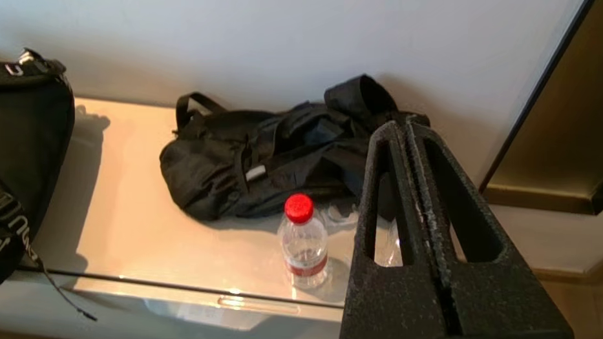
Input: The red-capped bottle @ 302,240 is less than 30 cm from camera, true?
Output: No
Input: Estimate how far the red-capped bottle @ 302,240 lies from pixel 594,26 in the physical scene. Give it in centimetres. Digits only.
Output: 56.1
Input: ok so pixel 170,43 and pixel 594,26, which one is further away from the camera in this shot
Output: pixel 170,43
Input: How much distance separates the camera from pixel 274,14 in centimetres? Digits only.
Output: 68.3
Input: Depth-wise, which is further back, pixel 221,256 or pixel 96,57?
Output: pixel 96,57
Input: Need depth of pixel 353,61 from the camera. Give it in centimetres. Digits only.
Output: 74.0
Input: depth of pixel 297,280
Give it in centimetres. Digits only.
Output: 65.6
